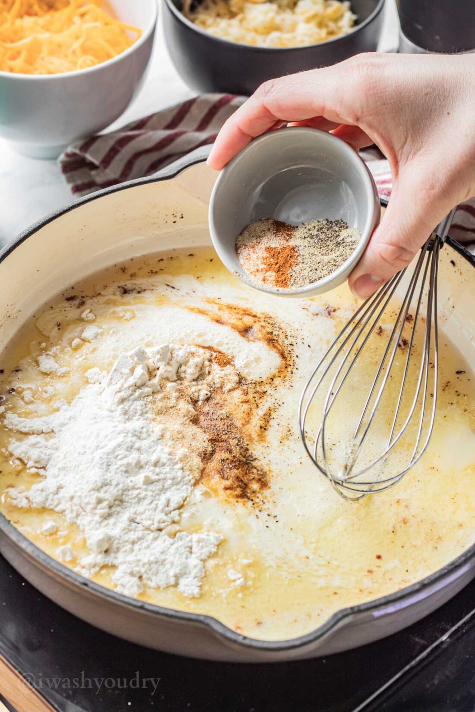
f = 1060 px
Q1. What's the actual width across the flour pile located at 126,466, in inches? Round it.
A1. ~4 in

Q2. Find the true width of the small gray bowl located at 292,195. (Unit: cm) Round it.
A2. ~8 cm

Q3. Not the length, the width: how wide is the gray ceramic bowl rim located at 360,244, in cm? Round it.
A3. ~7 cm

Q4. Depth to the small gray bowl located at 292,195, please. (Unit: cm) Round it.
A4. ~50 cm

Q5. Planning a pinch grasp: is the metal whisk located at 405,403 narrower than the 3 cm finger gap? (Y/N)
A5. N

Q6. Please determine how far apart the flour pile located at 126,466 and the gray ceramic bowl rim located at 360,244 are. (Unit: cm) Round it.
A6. ~14 cm

